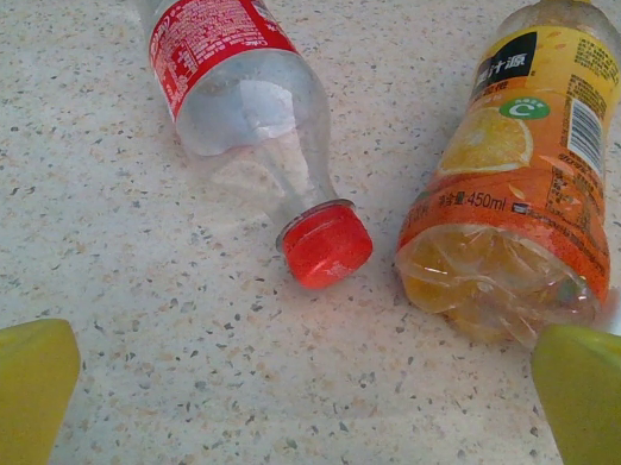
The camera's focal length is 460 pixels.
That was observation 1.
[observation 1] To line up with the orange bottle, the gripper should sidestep right.
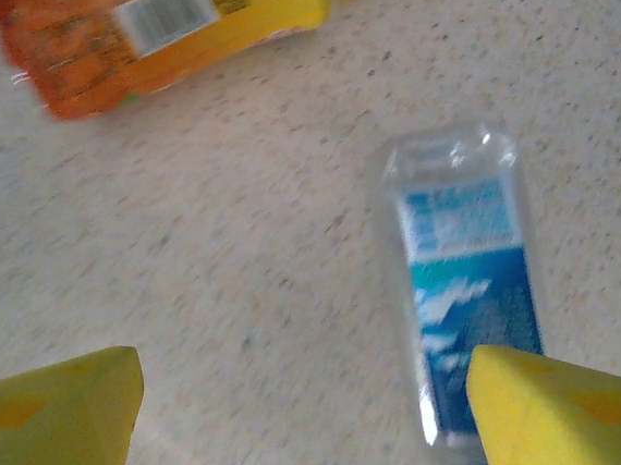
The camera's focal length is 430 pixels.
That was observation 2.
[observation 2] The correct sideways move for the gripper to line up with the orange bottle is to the left.
